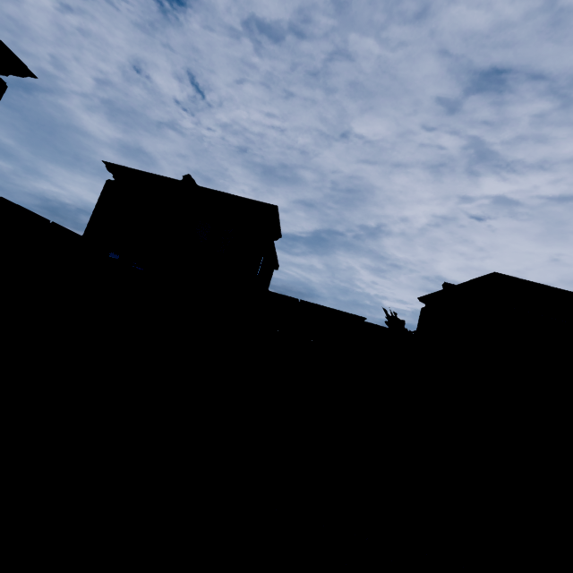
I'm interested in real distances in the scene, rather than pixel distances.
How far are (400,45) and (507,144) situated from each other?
38.5m

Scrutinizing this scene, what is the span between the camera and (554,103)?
231ft

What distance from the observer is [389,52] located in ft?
252

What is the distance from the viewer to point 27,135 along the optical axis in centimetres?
7419

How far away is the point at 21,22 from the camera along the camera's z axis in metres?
68.2

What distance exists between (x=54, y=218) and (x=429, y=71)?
109 m

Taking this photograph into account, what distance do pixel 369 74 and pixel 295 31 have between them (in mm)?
22890

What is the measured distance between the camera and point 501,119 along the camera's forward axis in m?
74.7

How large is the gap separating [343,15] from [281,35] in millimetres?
16715

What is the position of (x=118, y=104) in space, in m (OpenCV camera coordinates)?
(-46.14, -50.08, 78.75)

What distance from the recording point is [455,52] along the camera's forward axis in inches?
2901

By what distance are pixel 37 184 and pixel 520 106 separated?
128 meters

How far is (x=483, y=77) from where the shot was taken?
7362 cm

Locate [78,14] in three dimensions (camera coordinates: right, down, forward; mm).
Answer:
(-51268, -66924, 70562)

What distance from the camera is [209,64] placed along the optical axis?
3140 inches

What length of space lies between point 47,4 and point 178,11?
29804 mm

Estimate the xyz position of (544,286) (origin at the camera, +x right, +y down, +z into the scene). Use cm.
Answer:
(1627, 3, 1805)

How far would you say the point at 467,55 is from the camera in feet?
241
